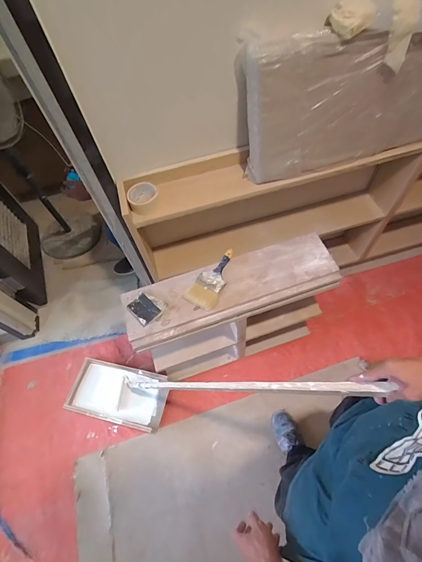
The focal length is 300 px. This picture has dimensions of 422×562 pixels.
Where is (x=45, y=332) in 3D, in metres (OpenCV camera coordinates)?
(-0.934, 0.293, 1.691)

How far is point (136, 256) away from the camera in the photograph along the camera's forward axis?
51.12 inches

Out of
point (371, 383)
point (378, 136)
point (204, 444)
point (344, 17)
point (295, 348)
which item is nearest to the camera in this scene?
point (371, 383)

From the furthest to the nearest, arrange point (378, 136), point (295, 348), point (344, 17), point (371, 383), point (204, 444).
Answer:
point (295, 348) > point (204, 444) > point (378, 136) > point (344, 17) > point (371, 383)

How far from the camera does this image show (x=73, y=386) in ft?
4.893

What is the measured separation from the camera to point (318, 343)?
1580 mm

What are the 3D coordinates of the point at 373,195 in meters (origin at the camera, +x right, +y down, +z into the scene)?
(0.760, -0.402, 1.398)

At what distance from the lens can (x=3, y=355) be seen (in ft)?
5.271

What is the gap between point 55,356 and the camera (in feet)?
5.248

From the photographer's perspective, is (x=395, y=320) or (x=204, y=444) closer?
(x=204, y=444)

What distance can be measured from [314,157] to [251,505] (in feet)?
4.500

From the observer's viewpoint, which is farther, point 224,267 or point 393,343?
point 393,343

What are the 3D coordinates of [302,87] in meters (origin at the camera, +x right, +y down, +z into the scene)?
(0.253, -0.535, 0.825)

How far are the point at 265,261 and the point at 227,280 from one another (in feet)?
0.534

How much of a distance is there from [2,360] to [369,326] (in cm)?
199.2

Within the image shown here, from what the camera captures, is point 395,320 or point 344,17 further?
point 395,320

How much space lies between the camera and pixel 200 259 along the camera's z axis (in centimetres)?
144.3

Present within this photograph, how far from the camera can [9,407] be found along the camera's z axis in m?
1.485

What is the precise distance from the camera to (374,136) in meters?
1.002

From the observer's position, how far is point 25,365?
1.579 metres

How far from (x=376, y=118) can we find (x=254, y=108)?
435mm

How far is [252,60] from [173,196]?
1.501 feet

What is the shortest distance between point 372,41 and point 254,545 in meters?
1.210
